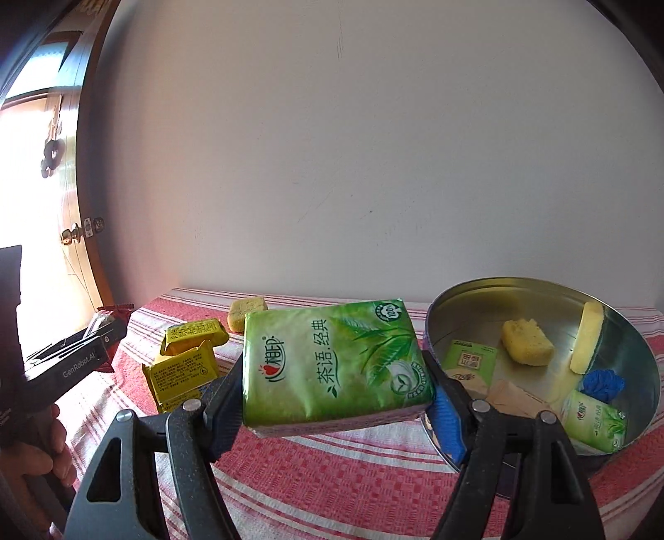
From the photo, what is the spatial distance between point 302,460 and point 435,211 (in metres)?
0.33

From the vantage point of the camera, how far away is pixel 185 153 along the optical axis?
411 millimetres

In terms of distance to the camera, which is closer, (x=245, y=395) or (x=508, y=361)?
(x=245, y=395)

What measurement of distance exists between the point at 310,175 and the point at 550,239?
0.39 m

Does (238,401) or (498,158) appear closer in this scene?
(238,401)

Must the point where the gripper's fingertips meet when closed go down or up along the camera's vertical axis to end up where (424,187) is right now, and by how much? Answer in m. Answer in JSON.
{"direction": "up", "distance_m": 0.169}

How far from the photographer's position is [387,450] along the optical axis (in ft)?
0.53

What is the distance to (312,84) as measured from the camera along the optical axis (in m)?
0.31

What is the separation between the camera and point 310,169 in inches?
14.31

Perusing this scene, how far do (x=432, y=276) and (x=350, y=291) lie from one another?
13.3 centimetres

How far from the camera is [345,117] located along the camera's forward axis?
0.32 metres

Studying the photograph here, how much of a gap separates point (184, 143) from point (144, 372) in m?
0.44

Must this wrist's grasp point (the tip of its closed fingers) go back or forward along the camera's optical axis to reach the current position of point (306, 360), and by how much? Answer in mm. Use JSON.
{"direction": "back", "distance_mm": 32}

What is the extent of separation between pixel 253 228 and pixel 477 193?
0.36 m

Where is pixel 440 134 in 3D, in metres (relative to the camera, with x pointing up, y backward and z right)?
(0.202, -0.291, 0.142)

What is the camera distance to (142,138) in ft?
1.39

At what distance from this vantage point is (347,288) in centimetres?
41.9

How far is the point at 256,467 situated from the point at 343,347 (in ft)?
0.45

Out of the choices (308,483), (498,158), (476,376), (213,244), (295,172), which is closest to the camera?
(308,483)

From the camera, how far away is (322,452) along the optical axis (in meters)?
0.16

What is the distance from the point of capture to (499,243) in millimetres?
321

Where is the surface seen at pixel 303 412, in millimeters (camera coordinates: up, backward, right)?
(-46, -84, -12)

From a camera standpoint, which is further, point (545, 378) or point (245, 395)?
point (545, 378)

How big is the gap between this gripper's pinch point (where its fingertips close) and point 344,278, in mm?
288

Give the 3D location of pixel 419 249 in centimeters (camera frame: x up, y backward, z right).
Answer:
(4.9, -36.3, 12.1)

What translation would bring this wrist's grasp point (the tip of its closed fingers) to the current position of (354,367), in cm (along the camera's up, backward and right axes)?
(0.4, 3.4, 0.6)

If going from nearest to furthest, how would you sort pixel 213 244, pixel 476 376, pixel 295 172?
pixel 476 376 < pixel 295 172 < pixel 213 244
